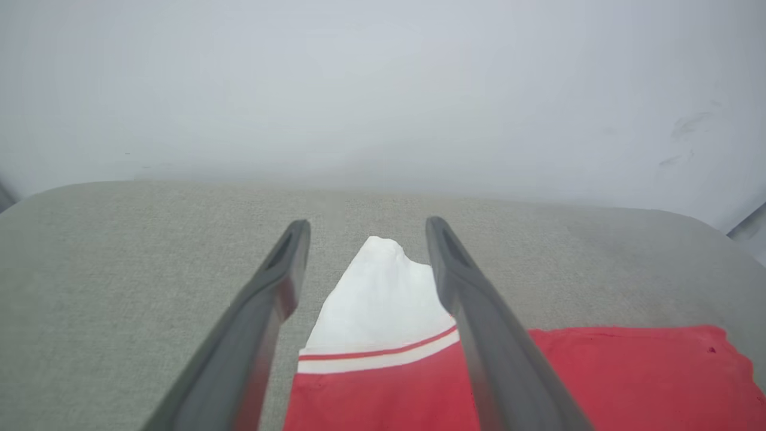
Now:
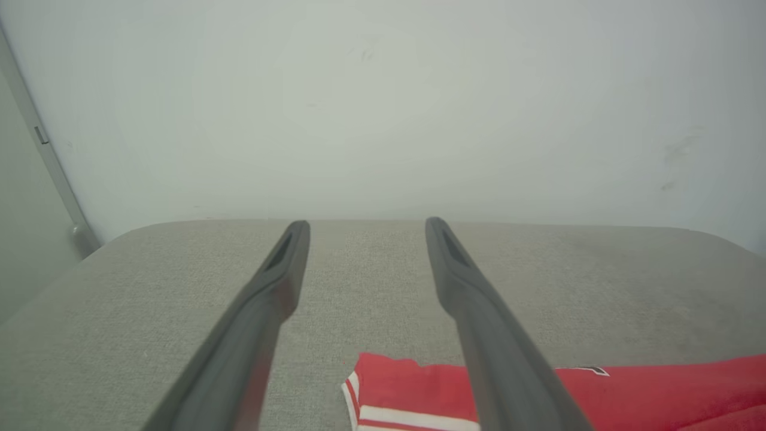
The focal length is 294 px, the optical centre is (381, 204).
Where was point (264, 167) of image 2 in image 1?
[213, 111]
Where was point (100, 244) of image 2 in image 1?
[13, 197]
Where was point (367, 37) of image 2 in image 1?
out of view
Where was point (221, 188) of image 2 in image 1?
[156, 135]
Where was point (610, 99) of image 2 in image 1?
[641, 60]
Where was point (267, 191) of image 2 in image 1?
[218, 142]
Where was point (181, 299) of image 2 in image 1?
[92, 327]
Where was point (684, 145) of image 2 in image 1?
[697, 121]
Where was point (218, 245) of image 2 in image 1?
[147, 233]
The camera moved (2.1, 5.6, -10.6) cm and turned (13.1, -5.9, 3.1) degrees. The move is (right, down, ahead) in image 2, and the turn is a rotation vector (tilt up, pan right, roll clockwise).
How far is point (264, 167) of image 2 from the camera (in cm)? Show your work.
Match in image 1: (213, 111)
Lens distortion: small
Without the rotation = (213, 111) rotated by (-13.1, 5.9, -3.1) degrees = (254, 191)
Disparity in y = 191 − 167 = 24 px
Pixels from centre = 191 − 204 = -13 px
Depth = (focal length × move down − pixels from centre × move ahead) / disparity = (294 × 5.6 − (-13) × (-10.6)) / 24 = (1646.4 − 137.8) / 24 = 1508.6 / 24 = 62.9 cm
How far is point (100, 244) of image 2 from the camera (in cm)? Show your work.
Match in image 1: (13, 197)
Lens distortion: too large to triangulate
Estimated depth ≈ 72.4 cm
